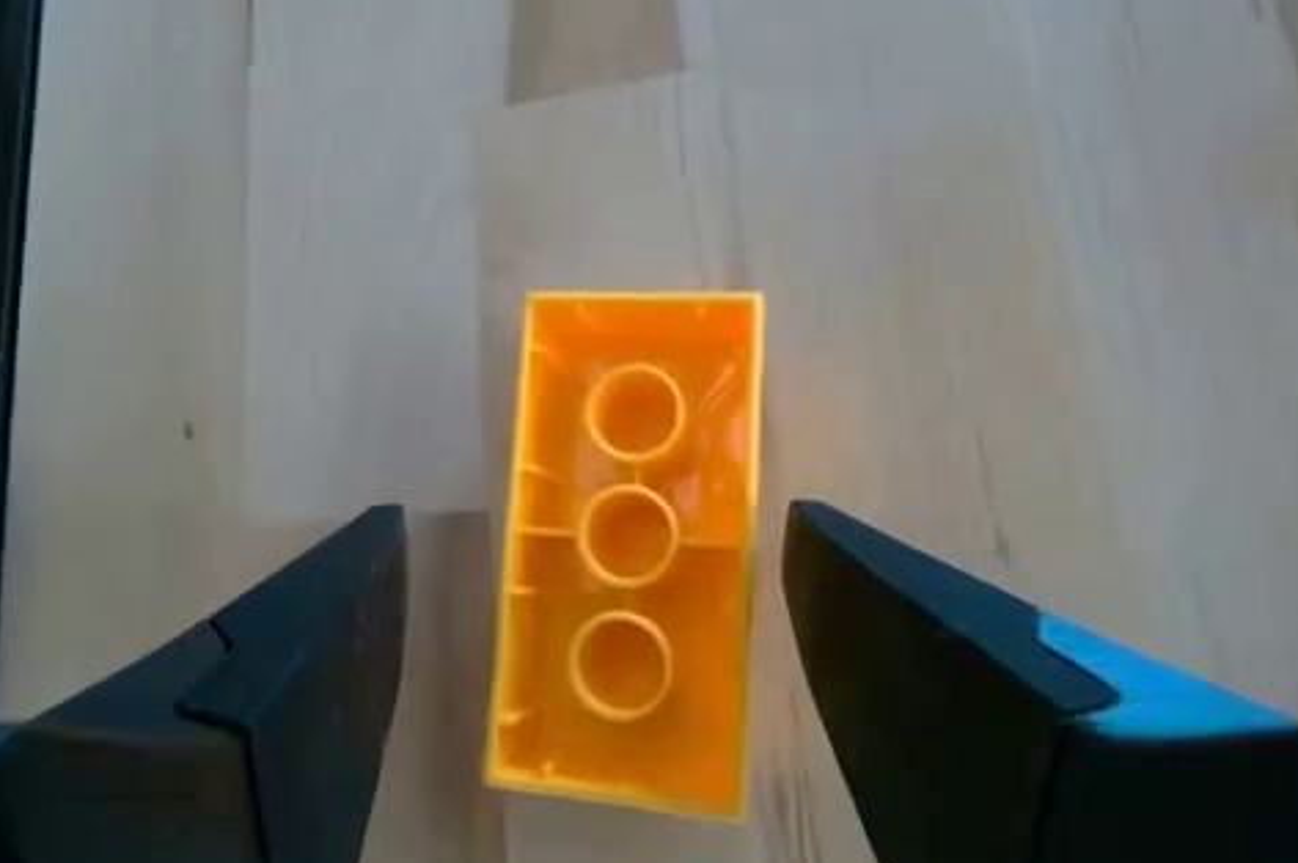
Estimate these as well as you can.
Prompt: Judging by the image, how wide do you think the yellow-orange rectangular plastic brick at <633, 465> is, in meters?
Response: 0.031 meters

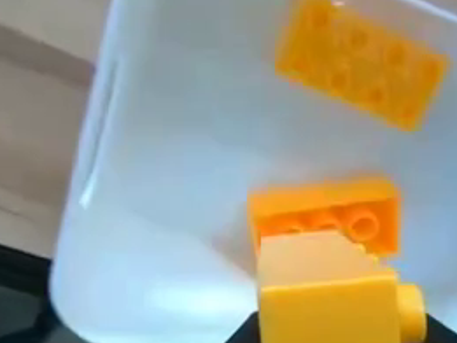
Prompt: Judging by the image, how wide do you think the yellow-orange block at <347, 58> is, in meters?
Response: 0.033 meters

